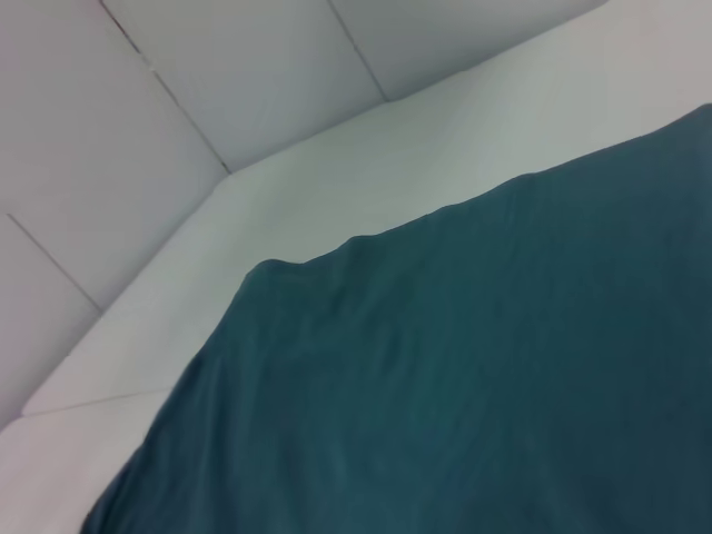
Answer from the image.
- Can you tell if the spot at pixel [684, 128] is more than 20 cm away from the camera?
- Yes.
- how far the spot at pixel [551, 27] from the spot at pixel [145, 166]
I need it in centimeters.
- Around 68.7 cm.
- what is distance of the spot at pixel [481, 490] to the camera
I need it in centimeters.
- I'd estimate 36.6 cm.
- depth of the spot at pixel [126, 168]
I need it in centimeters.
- Around 113.1 cm.
